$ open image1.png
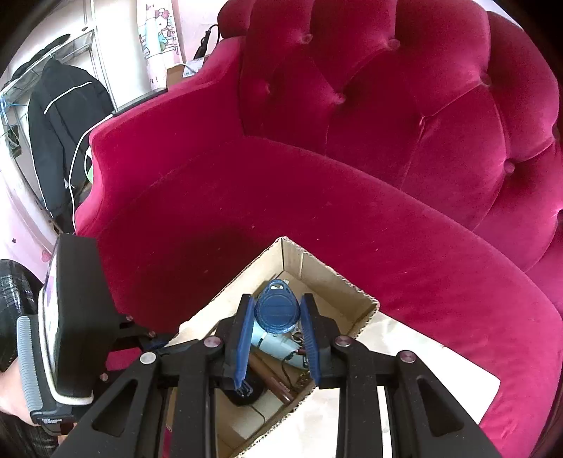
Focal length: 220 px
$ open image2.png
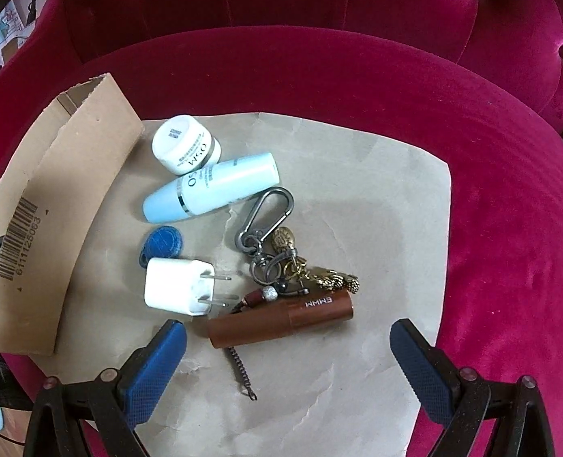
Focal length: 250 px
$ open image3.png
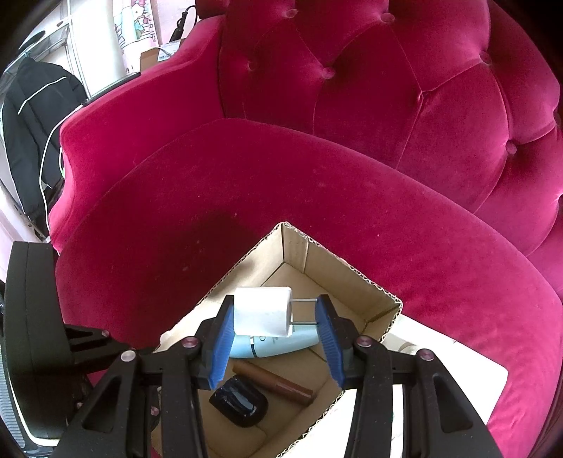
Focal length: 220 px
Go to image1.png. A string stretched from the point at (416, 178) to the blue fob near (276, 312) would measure 37cm.
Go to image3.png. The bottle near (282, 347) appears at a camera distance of 17cm.
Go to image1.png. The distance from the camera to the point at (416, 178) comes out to 33cm.
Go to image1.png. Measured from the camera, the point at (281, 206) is 34cm away.
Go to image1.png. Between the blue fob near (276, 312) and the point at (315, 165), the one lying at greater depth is the point at (315, 165).
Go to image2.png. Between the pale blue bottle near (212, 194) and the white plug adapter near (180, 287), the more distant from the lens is the pale blue bottle.
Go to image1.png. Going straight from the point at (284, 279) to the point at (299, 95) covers 39cm.
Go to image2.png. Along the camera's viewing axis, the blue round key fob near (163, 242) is 14cm out.
